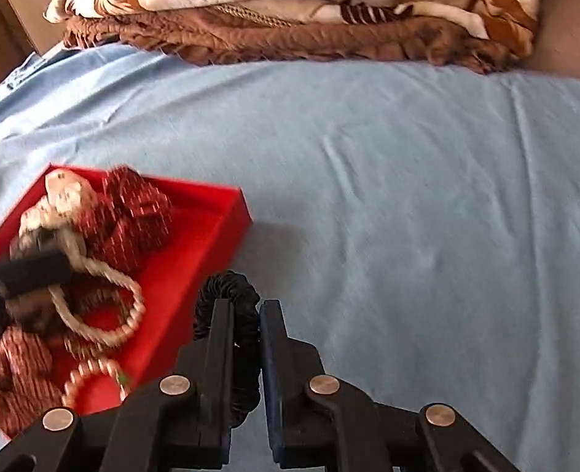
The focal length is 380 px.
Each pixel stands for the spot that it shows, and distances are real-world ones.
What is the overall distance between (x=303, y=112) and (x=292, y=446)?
338 millimetres

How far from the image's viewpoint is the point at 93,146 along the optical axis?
389mm

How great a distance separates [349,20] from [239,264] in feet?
1.011

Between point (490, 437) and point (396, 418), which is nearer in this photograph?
point (396, 418)

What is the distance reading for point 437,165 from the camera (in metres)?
0.287

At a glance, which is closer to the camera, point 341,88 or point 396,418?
point 396,418

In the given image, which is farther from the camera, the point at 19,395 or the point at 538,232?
the point at 538,232

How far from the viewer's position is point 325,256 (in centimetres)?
25.8

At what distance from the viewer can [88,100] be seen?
455 millimetres

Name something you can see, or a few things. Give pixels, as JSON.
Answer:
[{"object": "black spiral tie", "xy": [240, 315]}]

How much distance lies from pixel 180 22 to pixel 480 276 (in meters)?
0.512

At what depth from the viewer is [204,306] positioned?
13.2 centimetres

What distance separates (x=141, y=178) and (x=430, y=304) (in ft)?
0.774

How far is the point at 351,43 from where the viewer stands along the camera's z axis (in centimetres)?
40.1

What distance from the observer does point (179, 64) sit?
18.41 inches

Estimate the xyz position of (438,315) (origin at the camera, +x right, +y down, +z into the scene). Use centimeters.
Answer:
(9.3, 5.0, 21.9)

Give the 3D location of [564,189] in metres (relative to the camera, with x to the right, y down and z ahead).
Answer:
(0.226, -0.031, 0.247)

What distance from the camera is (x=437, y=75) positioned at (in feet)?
1.207
